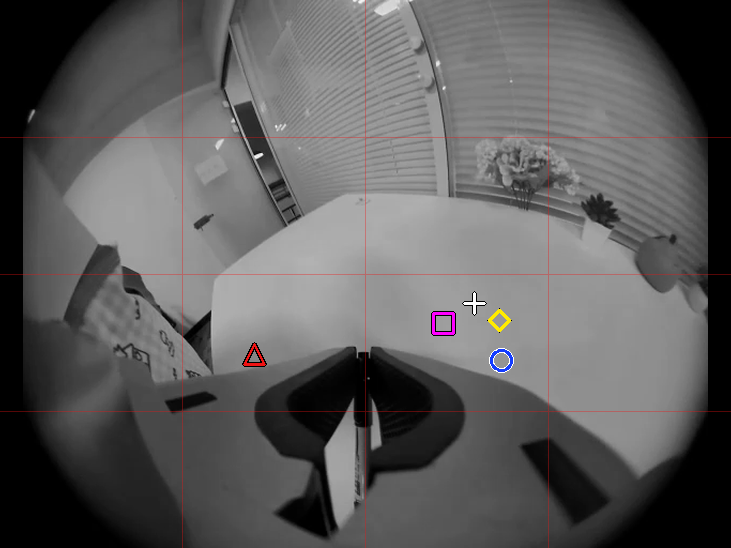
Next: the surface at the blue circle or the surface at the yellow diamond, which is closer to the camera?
Looks like the surface at the blue circle.

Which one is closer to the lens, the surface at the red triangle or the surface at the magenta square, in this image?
The surface at the magenta square is the nearer one.

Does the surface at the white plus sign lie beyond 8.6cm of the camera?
yes

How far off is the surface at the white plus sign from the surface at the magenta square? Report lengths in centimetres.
Estimated: 4.5cm.

